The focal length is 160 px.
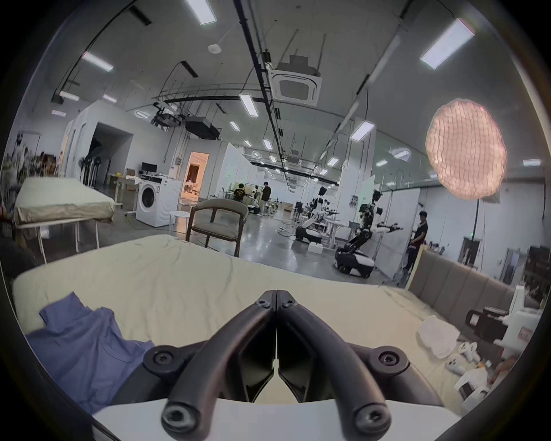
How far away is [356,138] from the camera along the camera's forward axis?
4157mm

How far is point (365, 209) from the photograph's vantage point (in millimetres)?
2566

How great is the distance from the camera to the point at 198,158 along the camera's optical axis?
7264mm

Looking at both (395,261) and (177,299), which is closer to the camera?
(177,299)

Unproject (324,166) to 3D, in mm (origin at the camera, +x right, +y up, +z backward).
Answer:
(2526, 2835, -7937)

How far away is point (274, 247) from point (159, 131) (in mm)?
7558

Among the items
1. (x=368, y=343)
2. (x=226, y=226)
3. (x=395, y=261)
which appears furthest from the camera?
(x=395, y=261)

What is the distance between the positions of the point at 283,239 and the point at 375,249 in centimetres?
230.6

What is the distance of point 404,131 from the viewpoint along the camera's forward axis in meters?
4.514

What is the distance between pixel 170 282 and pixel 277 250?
2.609 m

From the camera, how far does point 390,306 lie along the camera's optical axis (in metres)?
0.706

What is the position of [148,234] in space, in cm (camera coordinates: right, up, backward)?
(-187.0, -20.8, -191.2)

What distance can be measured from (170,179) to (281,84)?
2.835 m

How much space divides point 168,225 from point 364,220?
11.697ft

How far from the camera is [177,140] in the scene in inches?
243.34

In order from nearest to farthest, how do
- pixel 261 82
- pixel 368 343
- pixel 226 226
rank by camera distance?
pixel 368 343 < pixel 226 226 < pixel 261 82

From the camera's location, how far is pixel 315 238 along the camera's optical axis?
400.4 cm

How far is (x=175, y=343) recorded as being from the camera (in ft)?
0.972

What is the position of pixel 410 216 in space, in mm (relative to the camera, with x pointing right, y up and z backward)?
(2385, 69, -2250)

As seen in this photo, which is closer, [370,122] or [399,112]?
[370,122]

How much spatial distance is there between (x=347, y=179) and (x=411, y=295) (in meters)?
5.712

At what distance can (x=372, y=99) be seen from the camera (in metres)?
3.727

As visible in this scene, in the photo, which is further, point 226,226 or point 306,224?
point 306,224
